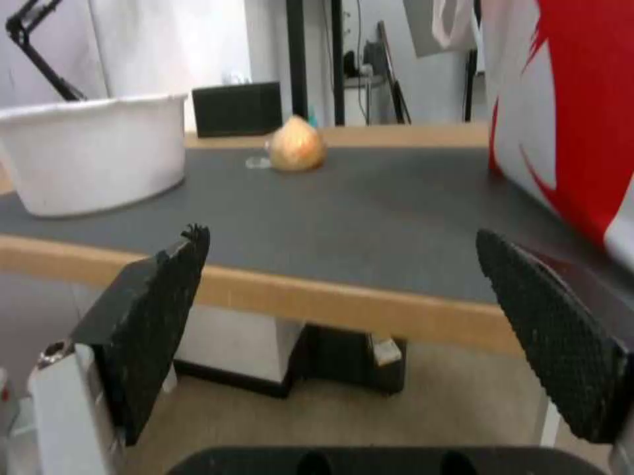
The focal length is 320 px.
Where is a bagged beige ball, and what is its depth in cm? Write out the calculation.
Location: (296, 147)
Edges: (269, 143), (324, 143)
Size in the image = 324 - 269 = 55 px
True size: about 8.3 cm
Depth = focal length * true size / size in the image = 320 * 8.3 / 55 = 48.3 cm
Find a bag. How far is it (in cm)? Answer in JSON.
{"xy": [558, 55], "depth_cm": 20.8}
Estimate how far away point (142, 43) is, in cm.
100.4
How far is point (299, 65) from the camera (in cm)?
101.8
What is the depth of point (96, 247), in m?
0.33
